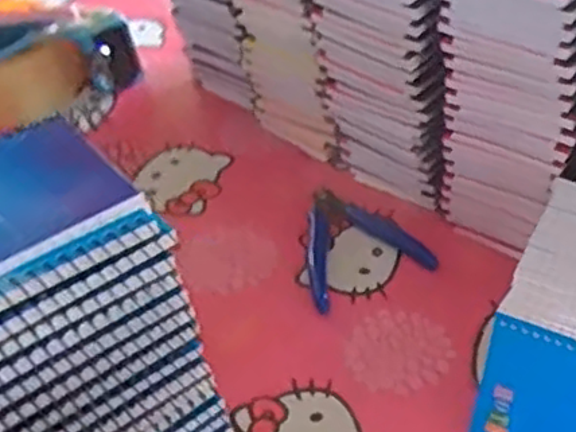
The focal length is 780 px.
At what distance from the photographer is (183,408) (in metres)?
0.41

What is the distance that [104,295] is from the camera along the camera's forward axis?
355mm

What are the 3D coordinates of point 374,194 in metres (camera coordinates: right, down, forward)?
(0.067, -0.017, 0.604)

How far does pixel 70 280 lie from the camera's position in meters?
0.34

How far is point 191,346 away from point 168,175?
28.1 cm

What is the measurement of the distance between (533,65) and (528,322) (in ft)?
0.50

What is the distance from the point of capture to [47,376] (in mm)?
362

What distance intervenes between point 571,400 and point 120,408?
0.22 m

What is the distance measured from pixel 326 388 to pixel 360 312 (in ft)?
0.20

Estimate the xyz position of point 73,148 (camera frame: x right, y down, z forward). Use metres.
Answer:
(-0.098, -0.033, 0.406)

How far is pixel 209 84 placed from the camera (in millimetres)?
749

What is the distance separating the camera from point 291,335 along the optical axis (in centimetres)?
51.0

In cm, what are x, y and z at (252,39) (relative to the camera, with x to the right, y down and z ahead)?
(-2.6, -14.1, 64.7)

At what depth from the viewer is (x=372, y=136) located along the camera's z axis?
1.945ft

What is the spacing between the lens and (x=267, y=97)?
67.8 cm

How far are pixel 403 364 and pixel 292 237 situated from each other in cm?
13.8

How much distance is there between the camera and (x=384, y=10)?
1.647 ft

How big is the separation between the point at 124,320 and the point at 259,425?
0.14 meters
